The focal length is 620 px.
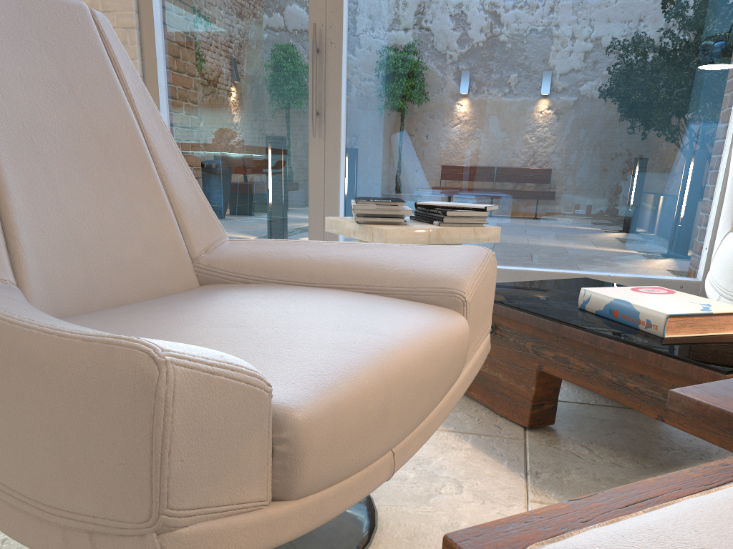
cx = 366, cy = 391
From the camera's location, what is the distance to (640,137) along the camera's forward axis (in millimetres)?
2941

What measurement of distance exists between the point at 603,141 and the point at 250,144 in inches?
71.0

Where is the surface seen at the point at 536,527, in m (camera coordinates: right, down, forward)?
(0.17, 0.13, 0.61)

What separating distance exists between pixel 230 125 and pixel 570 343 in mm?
2533

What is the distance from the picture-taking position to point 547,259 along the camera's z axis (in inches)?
126

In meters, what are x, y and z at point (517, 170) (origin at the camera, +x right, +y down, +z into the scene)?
(0.75, -1.10, 3.10)

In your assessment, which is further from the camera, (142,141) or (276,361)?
(142,141)

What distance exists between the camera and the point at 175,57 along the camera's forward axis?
3303 millimetres

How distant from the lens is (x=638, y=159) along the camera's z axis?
297 cm

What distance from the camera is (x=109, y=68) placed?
4.32 ft

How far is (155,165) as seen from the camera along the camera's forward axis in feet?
4.51

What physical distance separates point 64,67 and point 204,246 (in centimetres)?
43

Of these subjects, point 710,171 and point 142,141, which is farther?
point 710,171

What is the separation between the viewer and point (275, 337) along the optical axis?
98cm

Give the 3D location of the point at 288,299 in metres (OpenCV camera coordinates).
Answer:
(-0.15, -0.18, 1.23)

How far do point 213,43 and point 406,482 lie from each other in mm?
2838

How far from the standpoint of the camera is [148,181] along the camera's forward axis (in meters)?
1.35

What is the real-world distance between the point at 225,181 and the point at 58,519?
3.11 metres

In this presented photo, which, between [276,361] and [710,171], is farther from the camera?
[710,171]

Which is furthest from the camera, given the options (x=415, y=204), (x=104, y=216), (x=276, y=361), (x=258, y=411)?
(x=415, y=204)

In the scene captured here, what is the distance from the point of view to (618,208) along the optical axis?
3.06m

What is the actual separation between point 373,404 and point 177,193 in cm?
81

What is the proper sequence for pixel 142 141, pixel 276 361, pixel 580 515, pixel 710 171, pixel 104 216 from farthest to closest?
pixel 710 171 → pixel 142 141 → pixel 104 216 → pixel 276 361 → pixel 580 515
